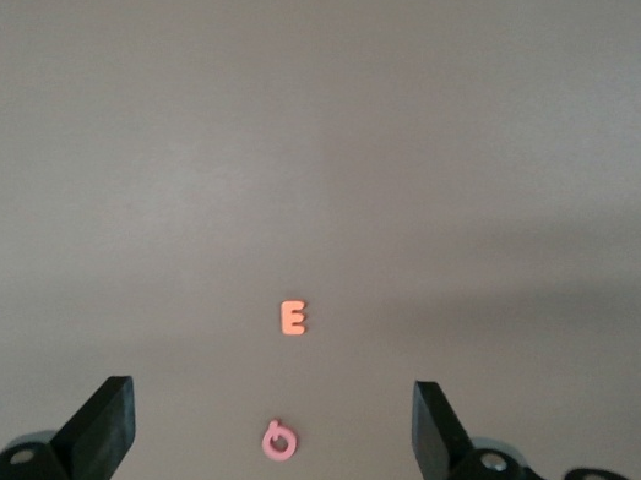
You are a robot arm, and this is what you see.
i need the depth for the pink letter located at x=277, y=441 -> 46.5 centimetres
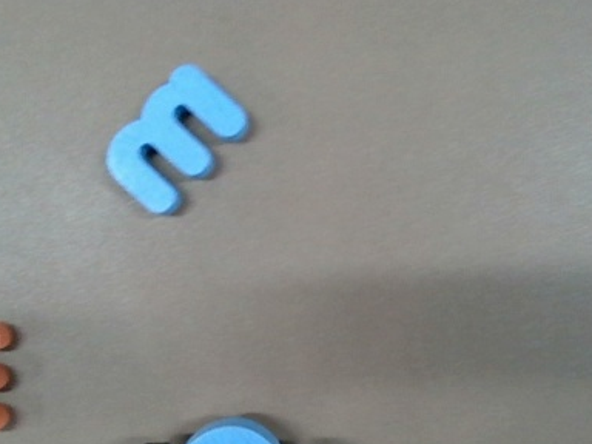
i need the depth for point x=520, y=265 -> 16.7 centimetres
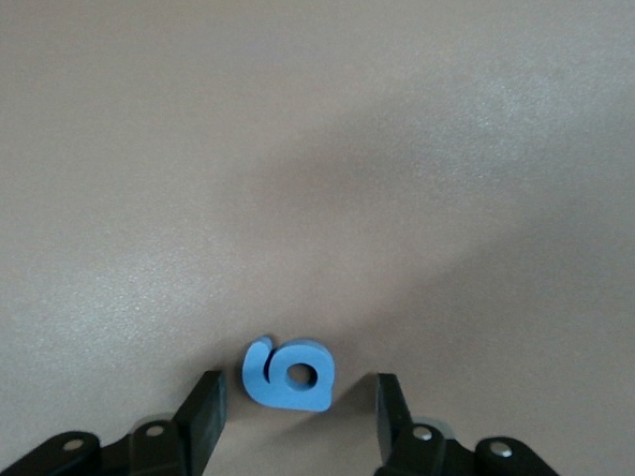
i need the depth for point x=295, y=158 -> 15.6 centimetres
